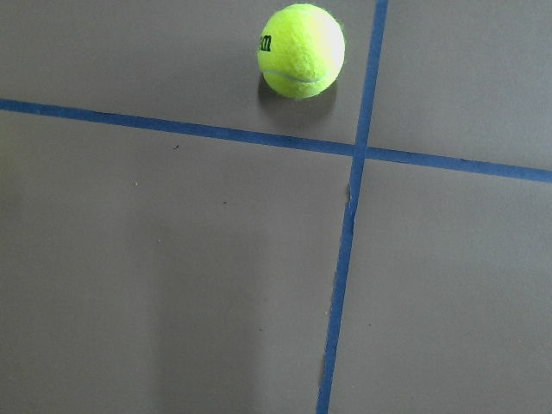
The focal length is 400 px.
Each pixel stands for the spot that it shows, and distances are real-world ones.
distance from the spot at (247, 59) to the spot at (92, 273) is roughly 23.4 centimeters
The direct distance between the spot at (503, 227) and the spot at (35, 123) works out to 42.1 centimeters.
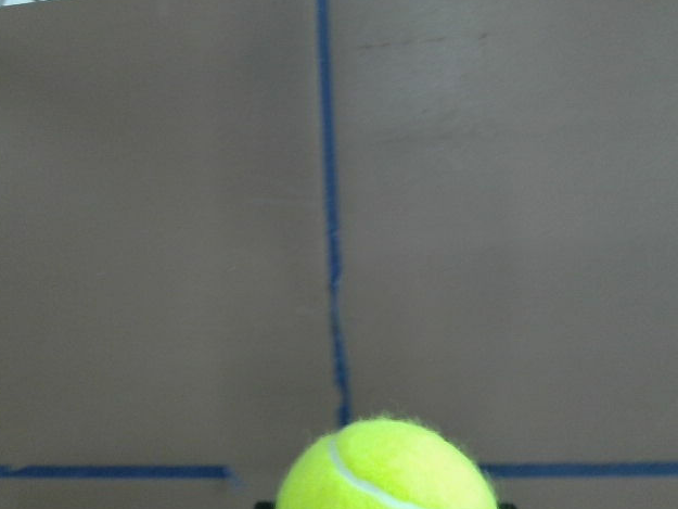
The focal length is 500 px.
distance from the spot at (365, 107) to the spot at (440, 182) is roughly 8.0 centimeters
The direct distance between the spot at (79, 157) and the spot at (268, 114) works out to 15.3 centimeters.
